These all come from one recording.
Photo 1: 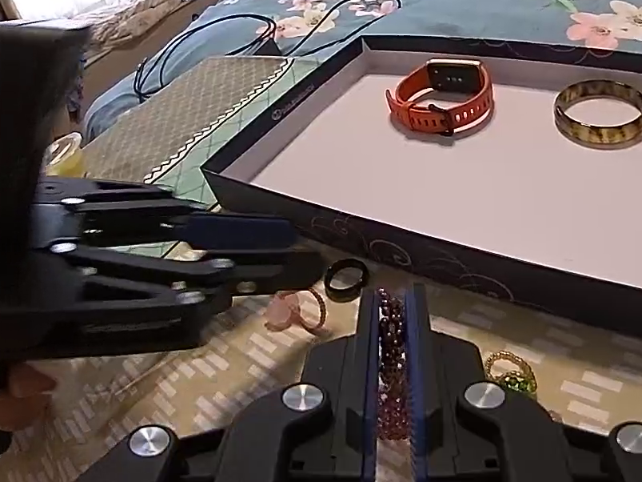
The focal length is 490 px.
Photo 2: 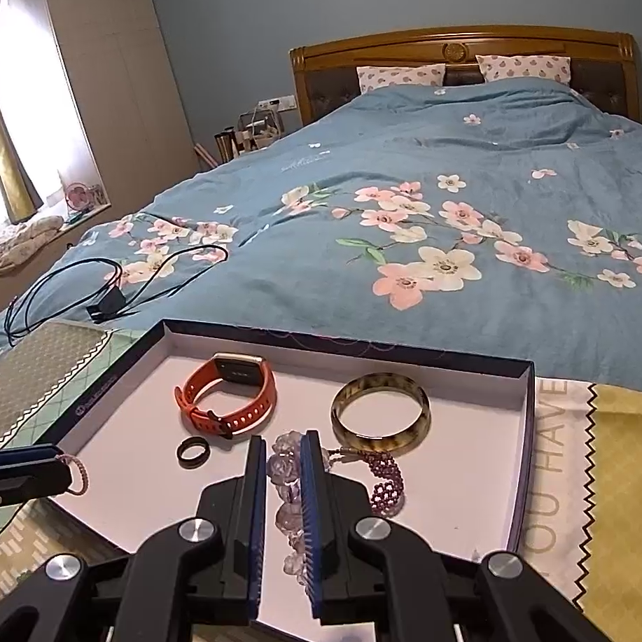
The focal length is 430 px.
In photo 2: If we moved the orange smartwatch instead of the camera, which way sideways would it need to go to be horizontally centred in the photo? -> right
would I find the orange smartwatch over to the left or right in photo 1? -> right
